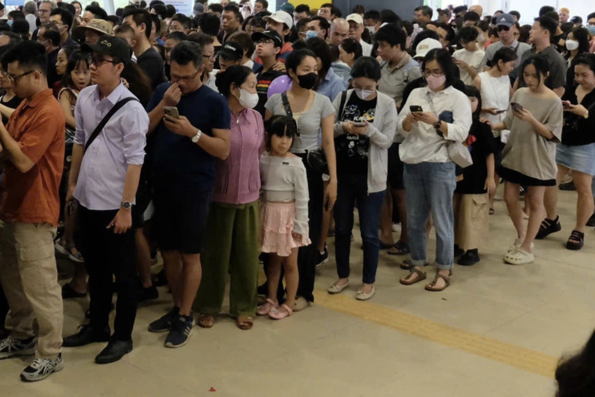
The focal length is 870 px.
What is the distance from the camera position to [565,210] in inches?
344

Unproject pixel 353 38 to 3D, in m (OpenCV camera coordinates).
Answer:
(0.49, -1.41, 7.75)

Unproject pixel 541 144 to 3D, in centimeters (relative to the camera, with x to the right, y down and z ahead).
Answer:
(176, -42, 673)

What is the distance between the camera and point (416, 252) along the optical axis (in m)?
6.23

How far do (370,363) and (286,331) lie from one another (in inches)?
22.1

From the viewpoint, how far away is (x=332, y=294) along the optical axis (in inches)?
232

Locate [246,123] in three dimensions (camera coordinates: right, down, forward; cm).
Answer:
(-29, -43, 489)

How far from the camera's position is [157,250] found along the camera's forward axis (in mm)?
6157

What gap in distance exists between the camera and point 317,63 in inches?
205

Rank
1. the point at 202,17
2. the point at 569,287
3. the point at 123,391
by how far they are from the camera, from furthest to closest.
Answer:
the point at 202,17
the point at 569,287
the point at 123,391

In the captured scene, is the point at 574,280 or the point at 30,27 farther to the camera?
the point at 30,27

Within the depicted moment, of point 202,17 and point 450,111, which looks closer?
point 450,111

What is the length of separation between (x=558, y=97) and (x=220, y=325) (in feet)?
10.1

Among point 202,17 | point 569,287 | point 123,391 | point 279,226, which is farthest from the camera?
point 202,17

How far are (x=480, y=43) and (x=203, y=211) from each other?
17.3 ft

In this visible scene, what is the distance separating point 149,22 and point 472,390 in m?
3.56

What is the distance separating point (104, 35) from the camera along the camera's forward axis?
4.66 meters

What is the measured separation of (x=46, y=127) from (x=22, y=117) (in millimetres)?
159

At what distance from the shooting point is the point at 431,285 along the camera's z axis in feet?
20.2

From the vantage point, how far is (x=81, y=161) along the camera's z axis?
450 centimetres

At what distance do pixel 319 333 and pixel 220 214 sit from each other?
0.90 meters

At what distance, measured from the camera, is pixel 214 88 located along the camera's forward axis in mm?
5277
